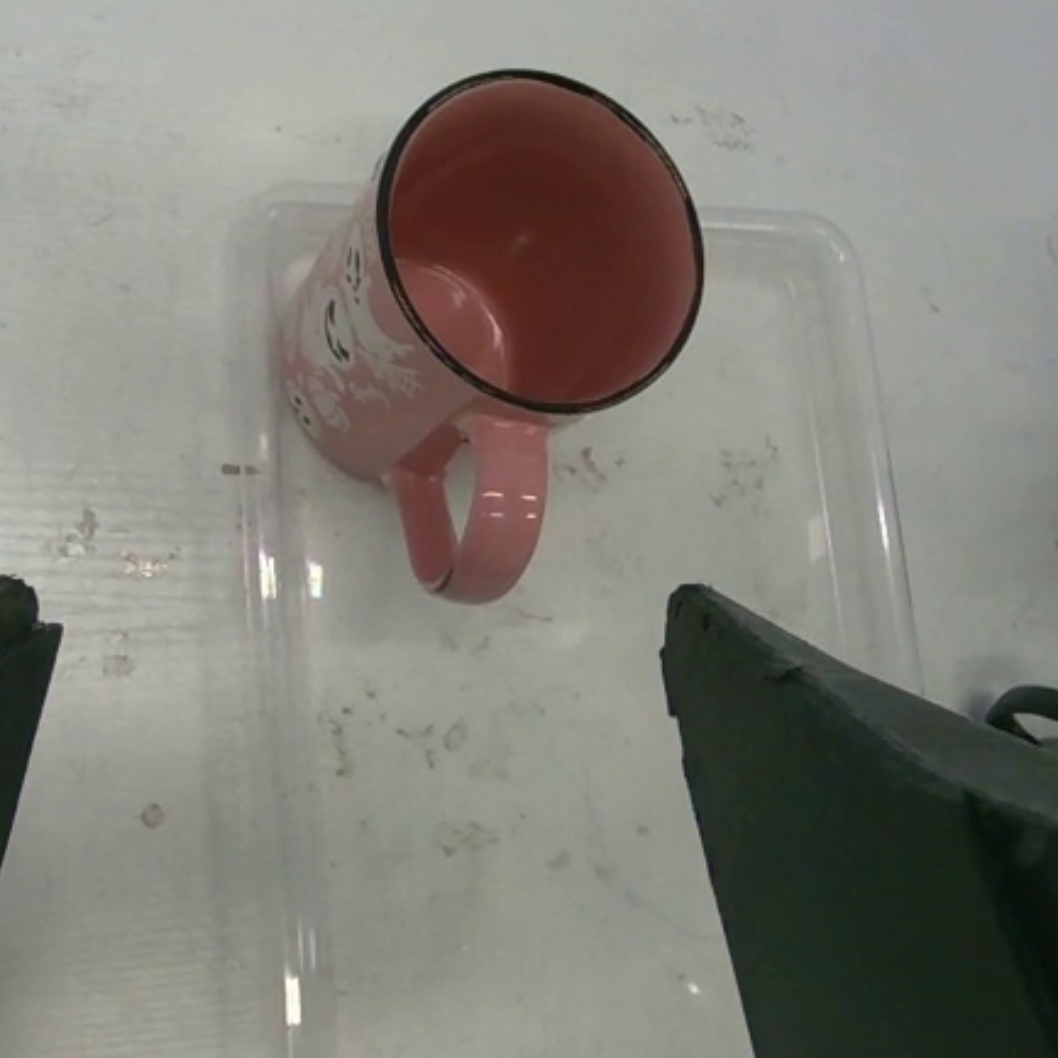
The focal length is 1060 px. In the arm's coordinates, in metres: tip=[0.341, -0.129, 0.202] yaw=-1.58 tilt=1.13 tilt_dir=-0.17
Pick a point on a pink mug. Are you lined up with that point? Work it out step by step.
Pink mug: pixel (494, 306)
Where the gripper would land if lowered straight down: (175, 668)
Gap right in the image ~ 0.100 m
Gap up in the image ~ 0.124 m
Image right, in the arm's axes = (cos(yaw), sin(yaw)) = (cos(-1.58), sin(-1.58)) = (-0.009, -1.000)
Image up, in the arm's axes = (-sin(yaw), cos(yaw)) = (1.000, -0.009)
Move = gap right * image right + gap up * image up = 0.100 * (-0.009, -1.000) + 0.124 * (1.000, -0.009) = (0.123, -0.101) m
Target = tip + move = (0.341, -0.129) + (0.123, -0.101) = (0.464, -0.230) m
Length of the move = sqrt(0.123**2 + (-0.101)**2) = 0.159 m
Lined up (within 0.02 m)? 0.159 >= 0.02, so no
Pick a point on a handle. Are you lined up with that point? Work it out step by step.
Handle: pixel (465, 568)
Where the gripper would land if lowered straight down: (175, 668)
Gap right in the image ~ 0.056 m
Gap up in the image ~ 0.021 m
Image right, in the arm's axes = (cos(yaw), sin(yaw)) = (cos(-1.58), sin(-1.58)) = (-0.009, -1.000)
Image up, in the arm's axes = (-sin(yaw), cos(yaw)) = (1.000, -0.009)
Move = gap right * image right + gap up * image up = 0.056 * (-0.009, -1.000) + 0.021 * (1.000, -0.009) = (0.020, -0.056) m
Target = tip + move = (0.341, -0.129) + (0.020, -0.056) = (0.361, -0.185) m
Length of the move = sqrt(0.020**2 + (-0.056)**2) = 0.059 m
Lined up (within 0.02 m)? 0.059 >= 0.02, so no
